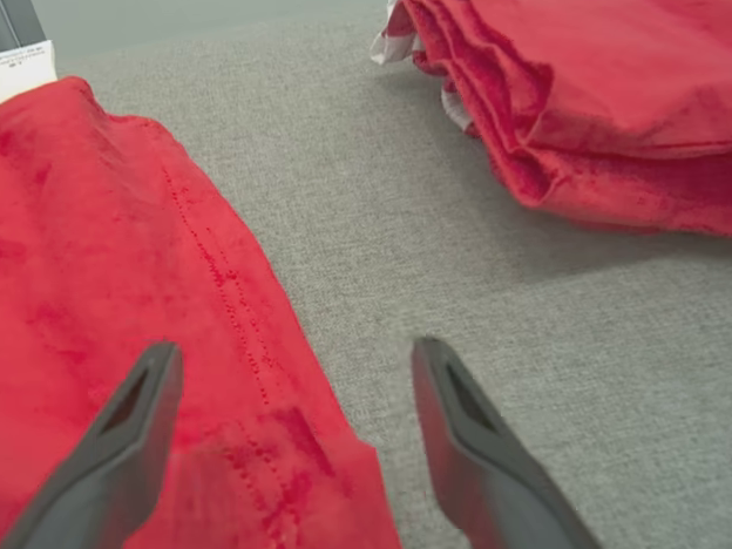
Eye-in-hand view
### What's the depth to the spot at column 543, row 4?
Looks like 21.8 cm.

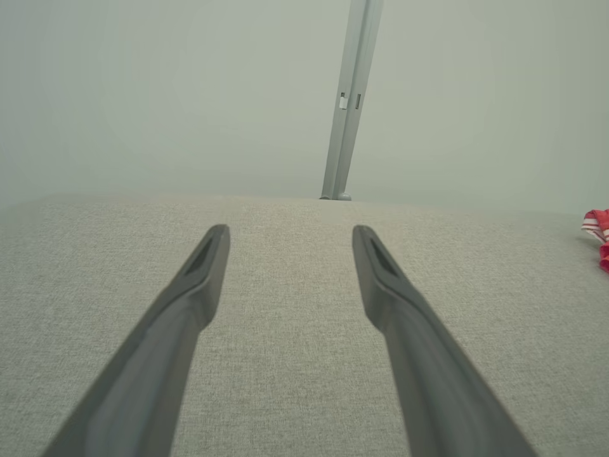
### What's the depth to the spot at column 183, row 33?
Looks like 61.6 cm.

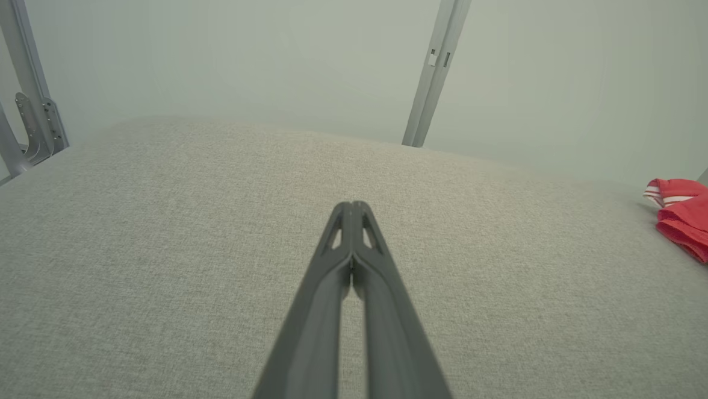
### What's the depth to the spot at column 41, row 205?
Looks like 25.4 cm.

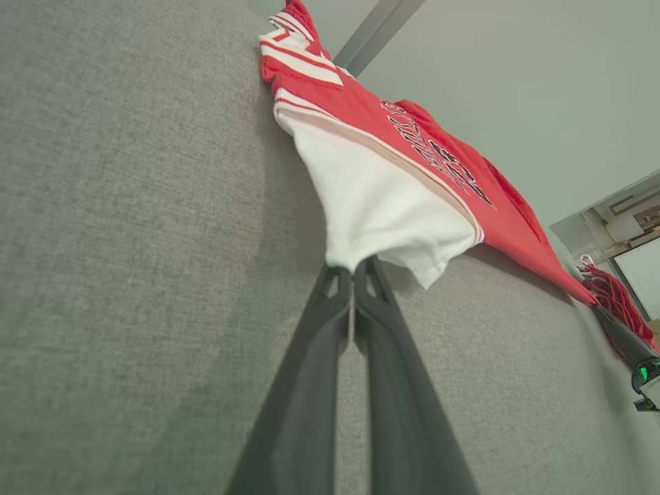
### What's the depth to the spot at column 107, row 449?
Looks like 8.9 cm.

